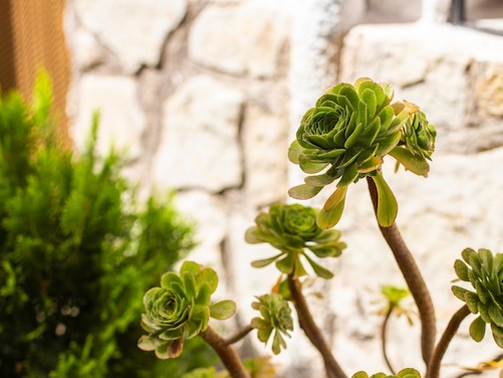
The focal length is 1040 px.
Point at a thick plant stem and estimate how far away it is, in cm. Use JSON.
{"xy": [411, 280], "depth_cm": 118.8}
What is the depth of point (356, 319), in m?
1.86
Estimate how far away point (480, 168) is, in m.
1.62
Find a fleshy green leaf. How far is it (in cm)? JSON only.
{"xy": [385, 202], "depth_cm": 109.5}
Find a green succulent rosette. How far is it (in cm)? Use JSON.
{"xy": [353, 145], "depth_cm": 104.9}
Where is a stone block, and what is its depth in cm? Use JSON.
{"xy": [200, 138], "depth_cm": 207.2}
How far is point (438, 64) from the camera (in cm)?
163.8
